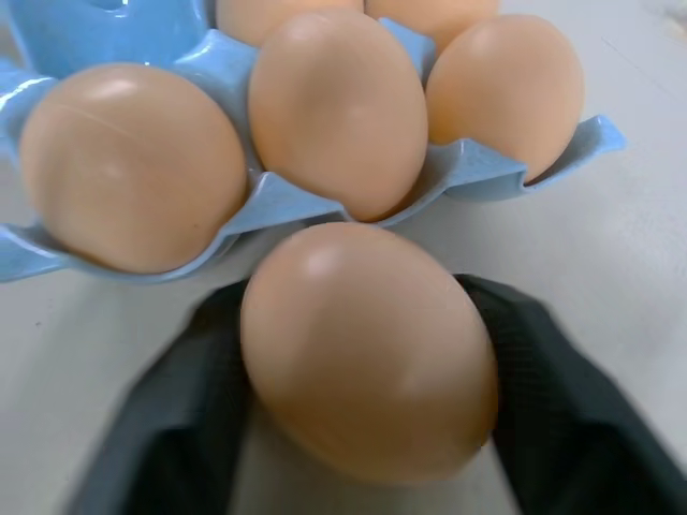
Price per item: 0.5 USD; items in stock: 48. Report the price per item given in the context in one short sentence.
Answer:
The price per item is 0.5 USD.
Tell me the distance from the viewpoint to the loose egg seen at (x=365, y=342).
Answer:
approx. 6.4 cm
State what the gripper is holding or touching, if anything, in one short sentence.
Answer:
The gripper has a brown egg between its dark fingers.
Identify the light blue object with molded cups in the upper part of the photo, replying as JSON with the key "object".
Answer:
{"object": "egg tray"}
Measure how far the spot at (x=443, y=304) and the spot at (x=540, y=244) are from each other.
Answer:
approx. 6.5 cm
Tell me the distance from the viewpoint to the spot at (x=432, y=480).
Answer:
approx. 6.8 cm
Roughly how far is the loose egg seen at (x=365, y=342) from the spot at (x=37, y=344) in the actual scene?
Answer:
approx. 7.3 cm
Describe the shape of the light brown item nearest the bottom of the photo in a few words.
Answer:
Rounded oval
